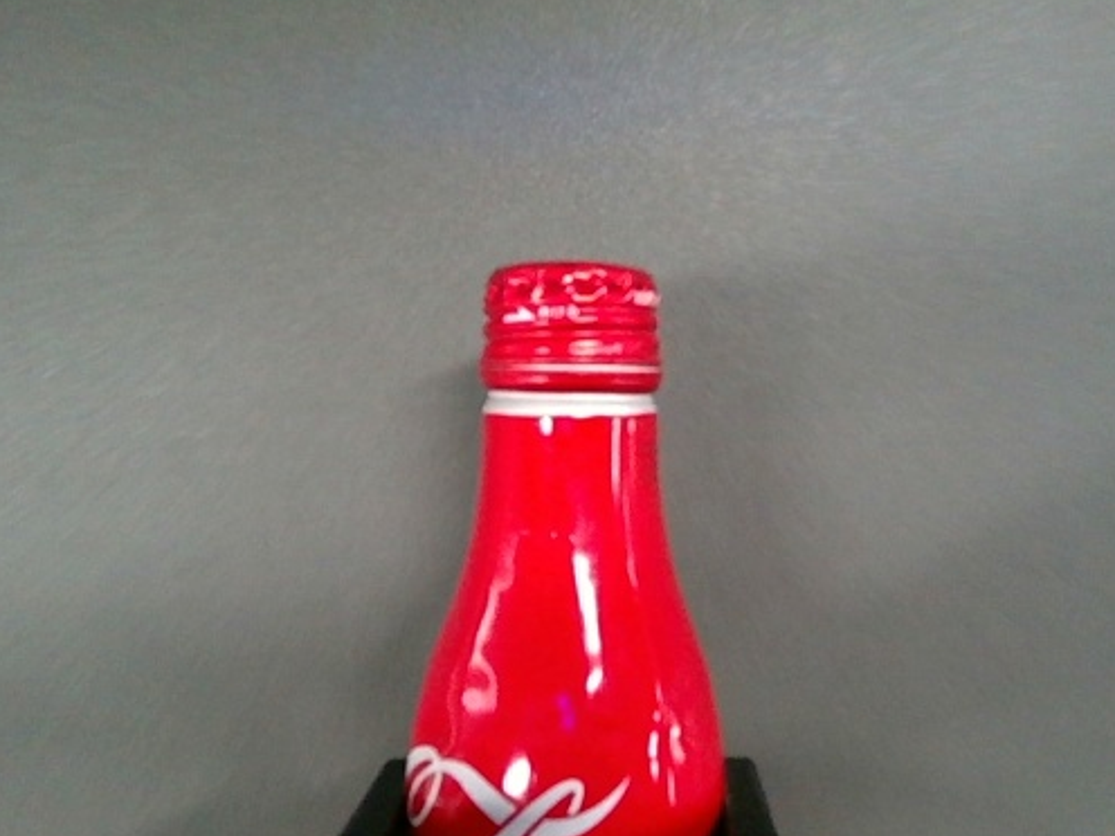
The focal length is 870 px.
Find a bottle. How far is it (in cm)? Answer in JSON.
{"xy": [565, 756], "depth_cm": 11.7}
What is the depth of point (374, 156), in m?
0.171
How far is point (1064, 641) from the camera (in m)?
0.193
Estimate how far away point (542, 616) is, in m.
0.122
